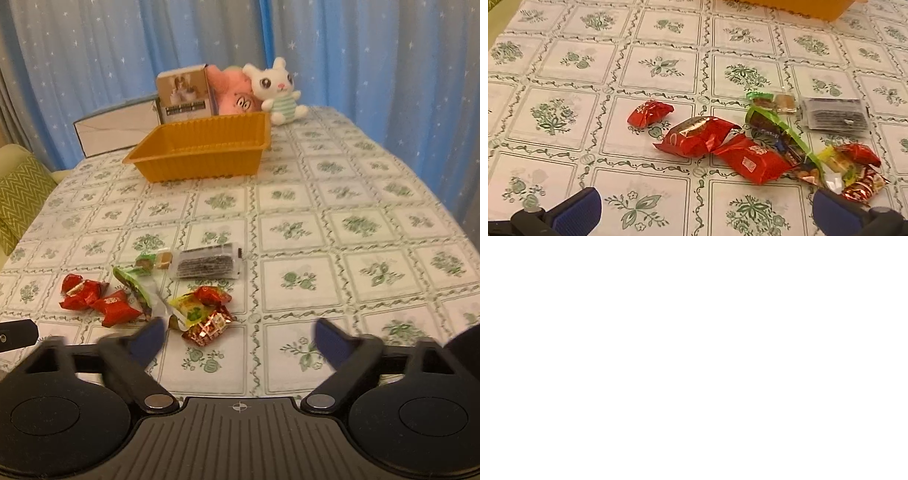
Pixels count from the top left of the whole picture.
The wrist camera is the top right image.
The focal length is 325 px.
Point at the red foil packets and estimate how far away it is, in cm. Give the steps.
Pixel: (699, 135)
Edge pixels: (684, 122), (711, 153)
Size in pixels = sqrt((711 - 684)^2 + (153 - 122)^2) = 41 px
Real size: about 3.6 cm
Depth = focal length * real size / size in pixels = 325 * 3.6 / 41 = 28.5 cm
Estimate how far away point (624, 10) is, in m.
0.448
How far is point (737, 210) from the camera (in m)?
0.267
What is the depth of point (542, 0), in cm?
44.5
